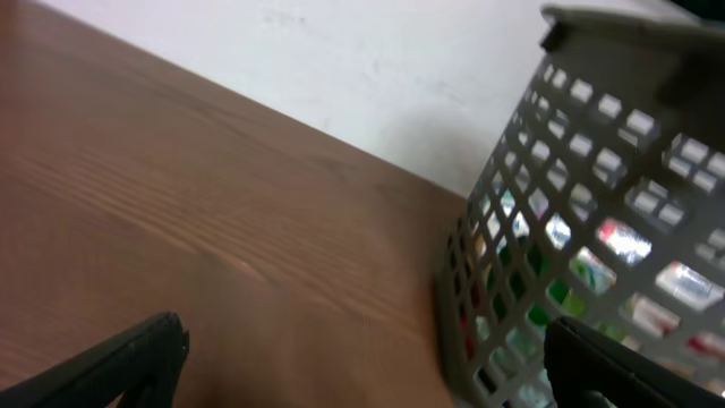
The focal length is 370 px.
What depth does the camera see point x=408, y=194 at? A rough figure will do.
56 cm
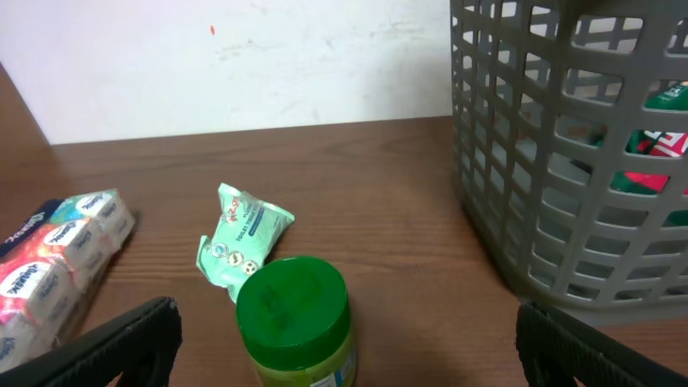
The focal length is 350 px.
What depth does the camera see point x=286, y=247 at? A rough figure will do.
36 cm
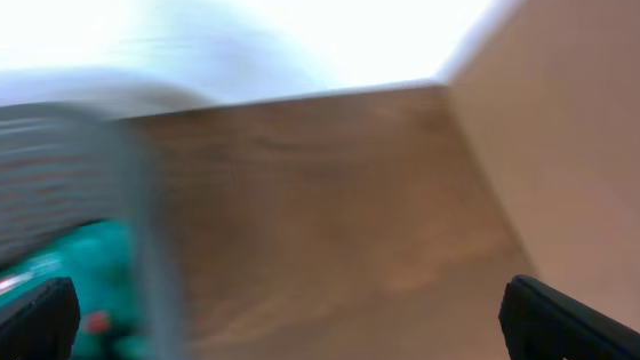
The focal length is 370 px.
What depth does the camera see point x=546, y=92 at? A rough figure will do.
55 cm
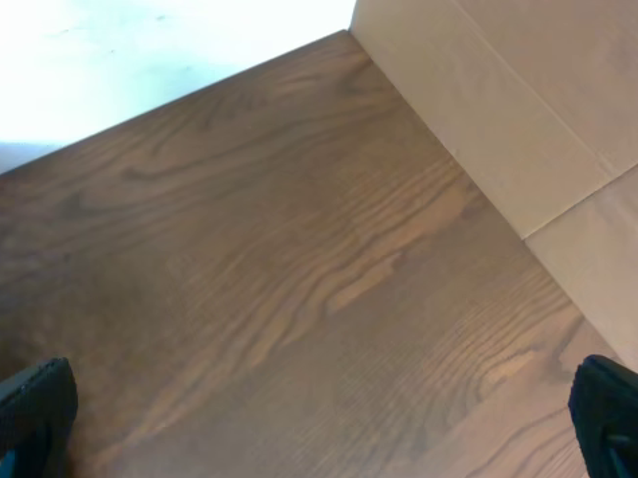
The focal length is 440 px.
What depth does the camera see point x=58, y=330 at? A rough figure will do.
47 cm
